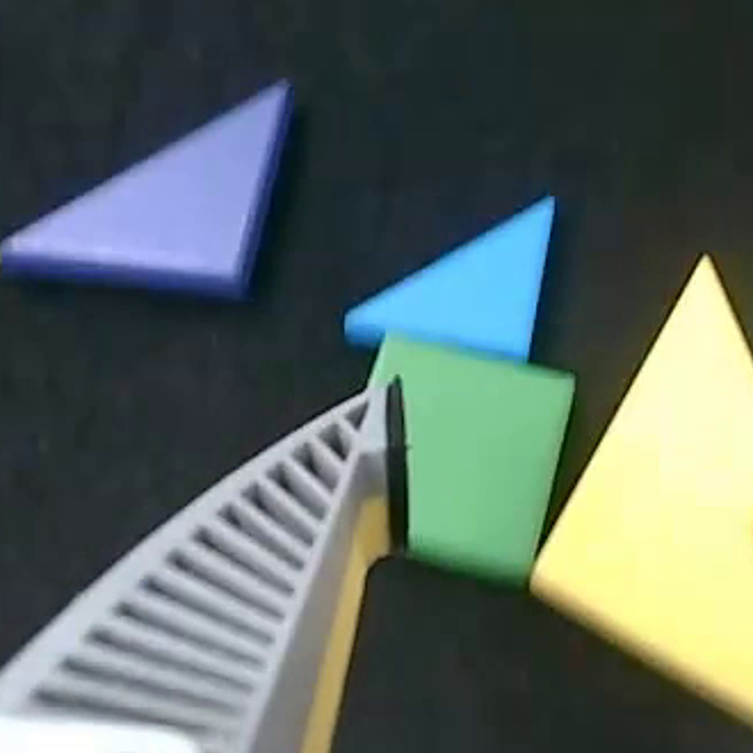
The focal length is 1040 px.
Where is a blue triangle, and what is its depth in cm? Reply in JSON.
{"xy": [466, 293], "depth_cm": 18.9}
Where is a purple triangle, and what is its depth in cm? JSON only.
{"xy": [172, 208], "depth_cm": 19.7}
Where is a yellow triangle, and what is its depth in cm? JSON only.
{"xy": [674, 466], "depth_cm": 17.0}
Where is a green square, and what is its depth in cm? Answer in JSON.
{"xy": [478, 457], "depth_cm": 17.1}
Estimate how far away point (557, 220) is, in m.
0.205
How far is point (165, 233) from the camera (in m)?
0.195
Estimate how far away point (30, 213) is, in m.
0.204
